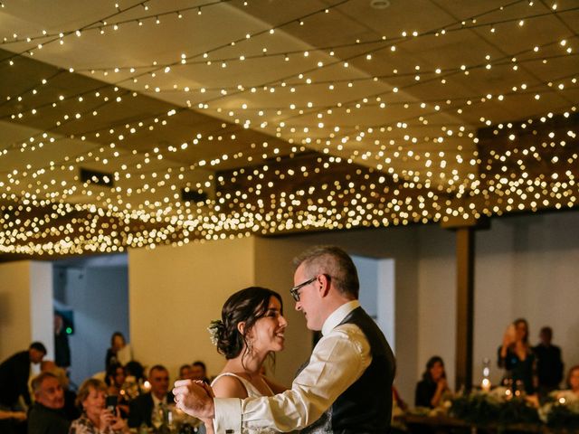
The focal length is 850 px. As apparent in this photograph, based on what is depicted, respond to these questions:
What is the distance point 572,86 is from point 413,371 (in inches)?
243

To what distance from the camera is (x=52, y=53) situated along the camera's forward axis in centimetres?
523

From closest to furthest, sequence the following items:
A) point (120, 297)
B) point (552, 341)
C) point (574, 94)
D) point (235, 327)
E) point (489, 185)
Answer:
1. point (235, 327)
2. point (574, 94)
3. point (489, 185)
4. point (552, 341)
5. point (120, 297)

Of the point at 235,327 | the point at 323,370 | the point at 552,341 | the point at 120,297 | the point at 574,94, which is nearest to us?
the point at 323,370

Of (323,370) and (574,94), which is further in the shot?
(574,94)

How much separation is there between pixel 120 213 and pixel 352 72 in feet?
15.6

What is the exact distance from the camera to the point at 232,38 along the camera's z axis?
5.04 meters

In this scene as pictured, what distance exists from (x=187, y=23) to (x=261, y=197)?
15.7 ft

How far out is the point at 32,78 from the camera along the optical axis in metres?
5.96

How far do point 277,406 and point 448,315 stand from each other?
9840mm

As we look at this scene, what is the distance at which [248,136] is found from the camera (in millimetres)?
8008

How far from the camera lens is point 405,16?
16.0 ft

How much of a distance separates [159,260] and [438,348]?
3971 mm

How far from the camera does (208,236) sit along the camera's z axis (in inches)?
396

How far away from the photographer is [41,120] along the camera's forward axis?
7117mm

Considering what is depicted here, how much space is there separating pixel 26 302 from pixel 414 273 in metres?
5.62

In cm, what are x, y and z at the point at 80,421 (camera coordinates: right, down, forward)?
(-112, 110, 453)

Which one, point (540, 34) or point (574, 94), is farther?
point (574, 94)

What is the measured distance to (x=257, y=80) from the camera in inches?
231

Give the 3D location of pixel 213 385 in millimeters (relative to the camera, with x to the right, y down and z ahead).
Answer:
(-225, 496, 2484)

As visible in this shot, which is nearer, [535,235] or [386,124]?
[386,124]

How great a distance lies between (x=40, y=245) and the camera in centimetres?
1083

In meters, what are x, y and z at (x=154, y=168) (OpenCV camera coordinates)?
(-1.45, -0.52, 9.08)
